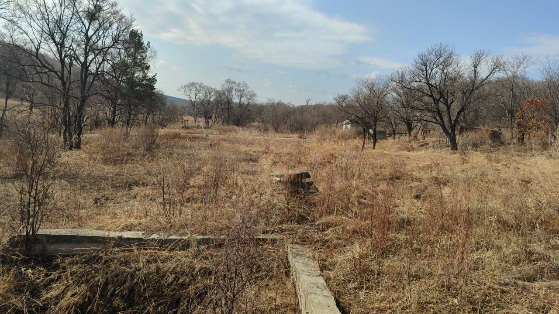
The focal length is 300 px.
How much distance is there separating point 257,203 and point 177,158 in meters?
3.59

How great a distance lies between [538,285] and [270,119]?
128 feet

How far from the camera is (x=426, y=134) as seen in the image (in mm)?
26000

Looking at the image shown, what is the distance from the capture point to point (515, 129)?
21.3m

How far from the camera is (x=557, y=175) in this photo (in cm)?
711

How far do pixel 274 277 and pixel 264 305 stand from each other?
0.56 metres

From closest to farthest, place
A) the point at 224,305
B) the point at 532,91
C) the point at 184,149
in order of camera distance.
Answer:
the point at 224,305, the point at 184,149, the point at 532,91

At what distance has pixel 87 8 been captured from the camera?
15.6m

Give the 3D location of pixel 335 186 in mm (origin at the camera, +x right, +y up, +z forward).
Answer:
(1158, -622, 6137)

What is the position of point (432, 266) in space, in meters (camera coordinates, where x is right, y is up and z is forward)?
(1.72, -1.23, 3.32)

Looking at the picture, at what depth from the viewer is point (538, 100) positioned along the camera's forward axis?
16938 millimetres

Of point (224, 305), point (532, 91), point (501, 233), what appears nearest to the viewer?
point (224, 305)

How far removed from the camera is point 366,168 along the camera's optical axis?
845 cm

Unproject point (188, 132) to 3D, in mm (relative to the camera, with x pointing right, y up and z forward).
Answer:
(-7680, 2071, 24766)

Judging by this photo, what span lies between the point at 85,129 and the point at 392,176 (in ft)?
86.1

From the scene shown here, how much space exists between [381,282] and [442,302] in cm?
56

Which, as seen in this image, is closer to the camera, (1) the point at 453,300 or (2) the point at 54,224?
(1) the point at 453,300

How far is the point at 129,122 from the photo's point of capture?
72.9 feet

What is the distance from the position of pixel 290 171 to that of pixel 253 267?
301 centimetres

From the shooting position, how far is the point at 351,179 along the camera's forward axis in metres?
7.01

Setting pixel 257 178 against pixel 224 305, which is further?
pixel 257 178

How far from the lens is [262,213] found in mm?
4762

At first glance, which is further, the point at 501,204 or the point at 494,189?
the point at 494,189
